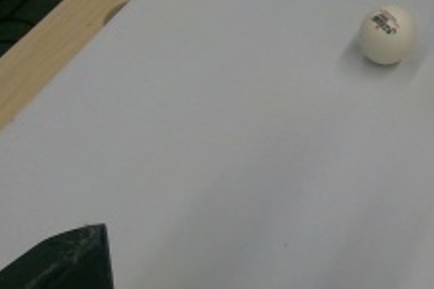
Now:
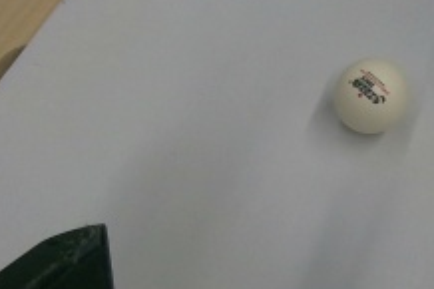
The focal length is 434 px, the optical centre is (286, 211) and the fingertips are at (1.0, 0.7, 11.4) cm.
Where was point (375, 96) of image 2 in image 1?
[389, 28]
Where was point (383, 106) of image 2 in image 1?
[394, 36]
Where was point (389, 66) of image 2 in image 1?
[402, 8]
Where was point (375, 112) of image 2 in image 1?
[388, 41]
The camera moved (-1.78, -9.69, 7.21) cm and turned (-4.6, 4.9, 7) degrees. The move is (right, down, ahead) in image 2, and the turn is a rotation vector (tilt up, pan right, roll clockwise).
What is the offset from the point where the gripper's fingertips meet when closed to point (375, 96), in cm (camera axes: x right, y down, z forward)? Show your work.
Match in image 1: (389, 28)
Lens distortion: small
Without the rotation = (389, 28) rotated by (4.6, -4.9, -7) degrees = (328, -21)
Disparity in y = -21 - 96 = -117 px
Pixels from centre = -21 - 211 = -232 px
Depth = (focal length * move down - pixels from centre * move ahead) / disparity = (434 * (-9.69) - (-232) * 7.21) / (-117) = (-4205.46 - (-1672.72)) / (-117) = -2532.74 / (-117) = 21.6 cm
Right of the camera = (x - centre x) * depth / focal length = (375 - 286) * 21.6 / 434 = 4.4 cm
Down from the camera = (y - centre y) * depth / focal length = (96 - 211) * 21.6 / 434 = -5.7 cm
From the fingertips = (right, down, depth) - fingertips = (4.4, -5.7, 21.6) - (1.0, 0.7, 11.4) = (3.4, -6.4, 10.2) cm
Between the fingers? no
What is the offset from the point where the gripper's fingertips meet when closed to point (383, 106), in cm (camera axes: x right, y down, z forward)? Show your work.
Match in image 1: (394, 36)
Lens distortion: small
Without the rotation = (394, 36) rotated by (4.6, -4.9, -7) degrees = (334, -13)
Disparity in y = -13 - 106 = -119 px
Pixels from centre = -13 - 211 = -224 px
Depth = (focal length * move down - pixels from centre * move ahead) / disparity = (434 * (-9.69) - (-224) * 7.21) / (-119) = (-4205.46 - (-1615.04)) / (-119) = -2590.42 / (-119) = 21.8 cm
Right of the camera = (x - centre x) * depth / focal length = (383 - 286) * 21.8 / 434 = 4.9 cm
Down from the camera = (y - centre y) * depth / focal length = (106 - 211) * 21.8 / 434 = -5.3 cm
From the fingertips = (right, down, depth) - fingertips = (4.9, -5.3, 21.8) - (1.0, 0.7, 11.4) = (3.9, -6.0, 10.4) cm
Between the fingers? no
